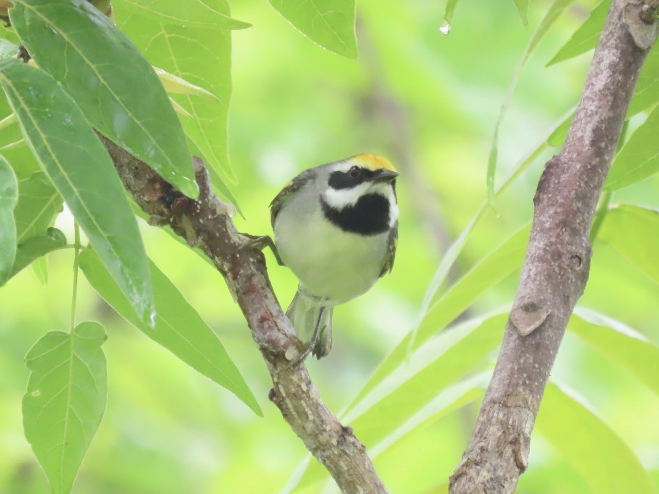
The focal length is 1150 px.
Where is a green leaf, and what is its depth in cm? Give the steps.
Position in the image: (453, 303)
Opposite edges: (348, 407), (528, 233)
Apparent size = sqrt((528 - 348)^2 + (407 - 233)^2) = 250 px
Physical size: about 11.6 cm
Distance from the camera = focal length * physical size / apparent size = 1150 * 11.6 / 250 = 53.4 cm
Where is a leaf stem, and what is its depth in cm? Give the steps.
Position in the image: (75, 274)
Opposite edges: (72, 332), (76, 221)
Apparent size = sqrt((76 - 72)^2 + (332 - 221)^2) = 111 px
Physical size: about 4.6 cm
Distance from the camera = focal length * physical size / apparent size = 1150 * 4.6 / 111 = 47.7 cm
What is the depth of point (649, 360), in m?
0.522
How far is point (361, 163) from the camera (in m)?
0.775
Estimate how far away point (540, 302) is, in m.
0.470
